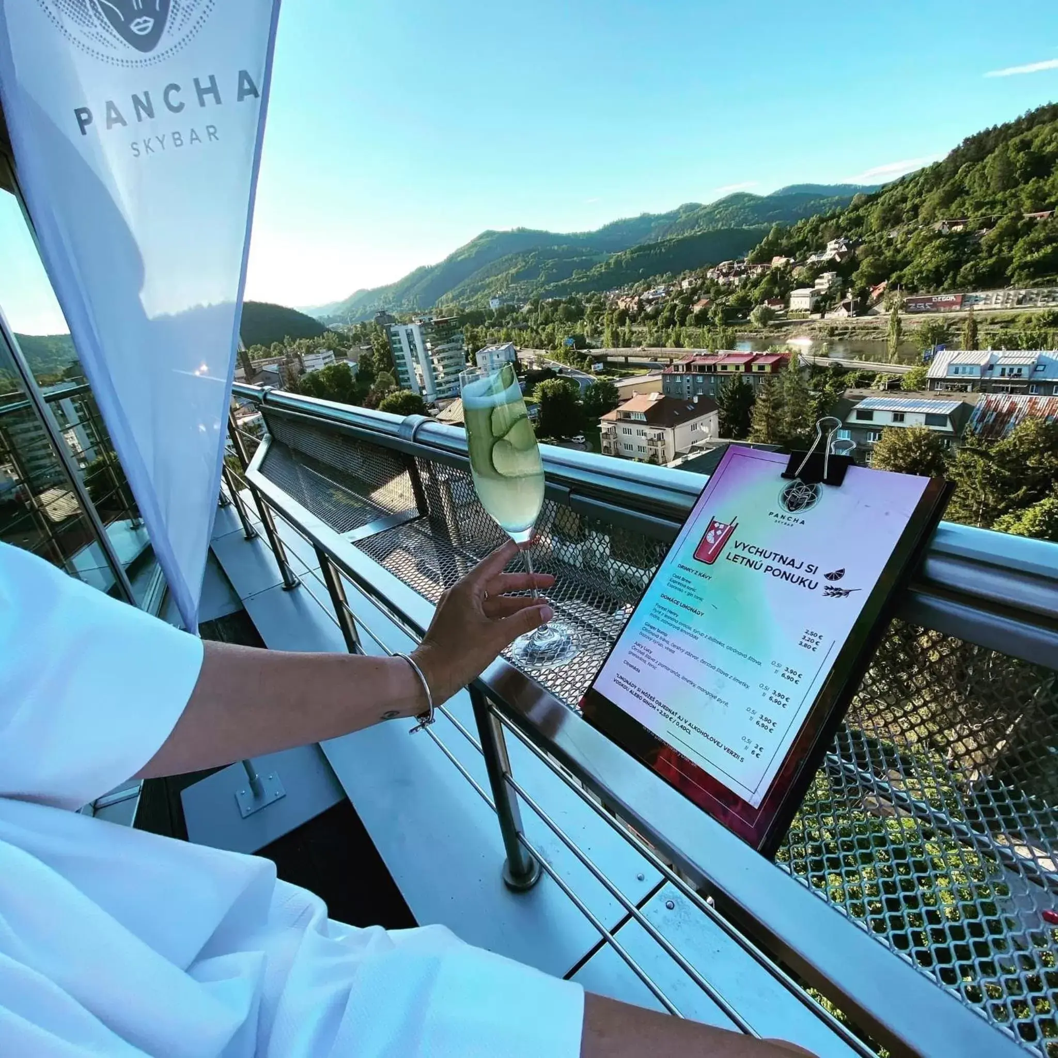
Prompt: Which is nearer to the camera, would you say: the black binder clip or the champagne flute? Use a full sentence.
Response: Out of the black binder clip and the champagne flute, closest to the camera is the black binder clip.

